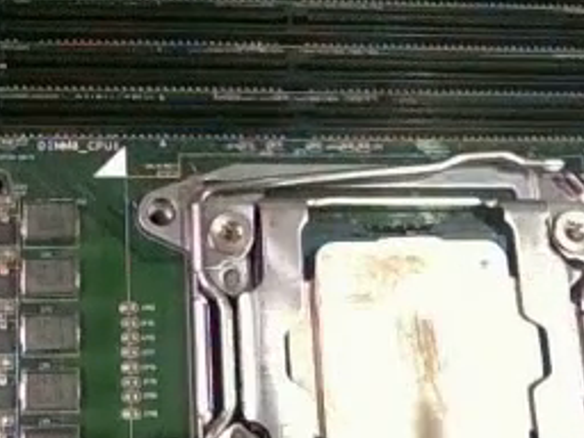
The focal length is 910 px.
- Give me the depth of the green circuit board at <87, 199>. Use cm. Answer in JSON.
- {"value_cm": 17.4}
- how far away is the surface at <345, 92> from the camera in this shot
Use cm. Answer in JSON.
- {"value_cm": 19.1}
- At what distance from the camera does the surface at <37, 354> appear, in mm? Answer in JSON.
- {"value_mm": 163}
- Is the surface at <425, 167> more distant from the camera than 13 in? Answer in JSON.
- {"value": false}
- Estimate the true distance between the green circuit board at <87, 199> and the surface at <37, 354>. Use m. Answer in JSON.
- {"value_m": 0.031}
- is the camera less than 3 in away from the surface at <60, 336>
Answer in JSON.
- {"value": false}
